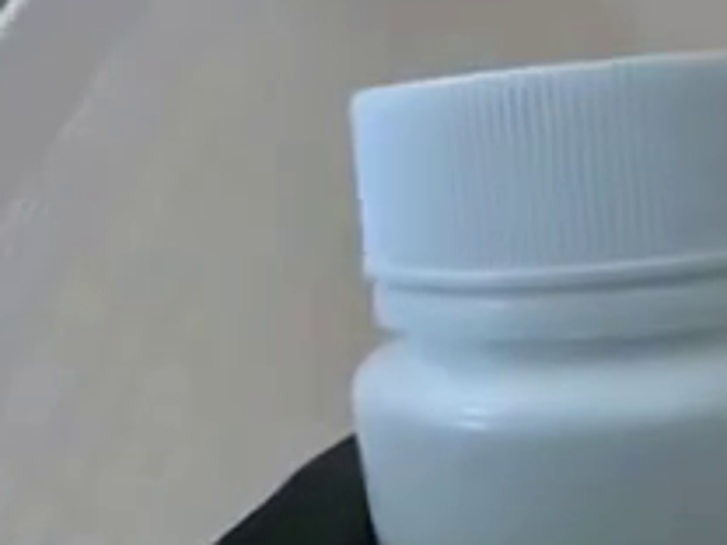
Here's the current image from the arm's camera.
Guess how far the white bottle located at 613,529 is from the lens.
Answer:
It's 7.3 cm away.
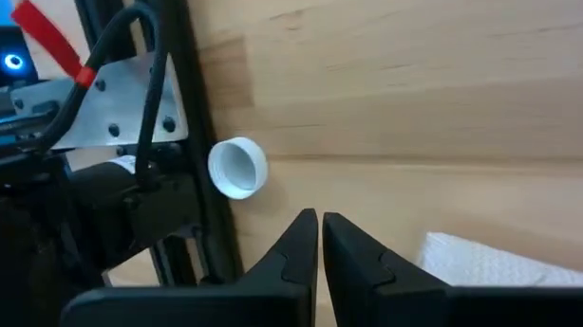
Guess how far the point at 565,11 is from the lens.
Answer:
It's 11.0 cm away.
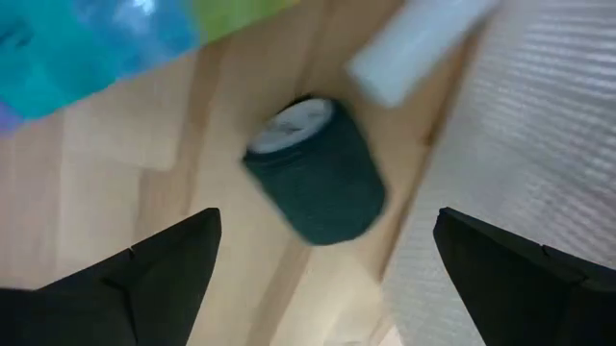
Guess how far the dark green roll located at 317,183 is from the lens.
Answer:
It's 12.2 cm away.
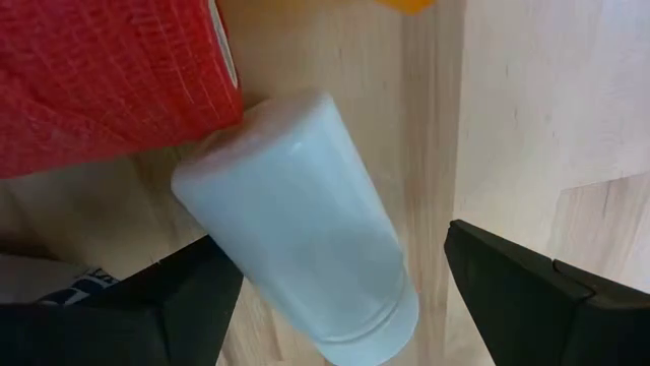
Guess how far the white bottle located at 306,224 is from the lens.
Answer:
It's 7.5 cm away.
